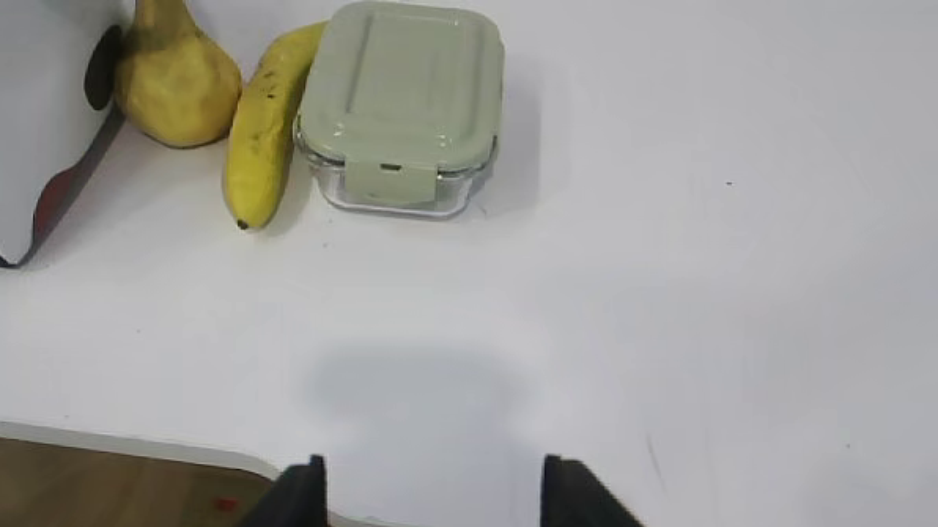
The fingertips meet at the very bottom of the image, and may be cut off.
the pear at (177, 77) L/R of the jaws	left
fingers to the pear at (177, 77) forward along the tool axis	346 mm
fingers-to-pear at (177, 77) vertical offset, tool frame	33 mm up
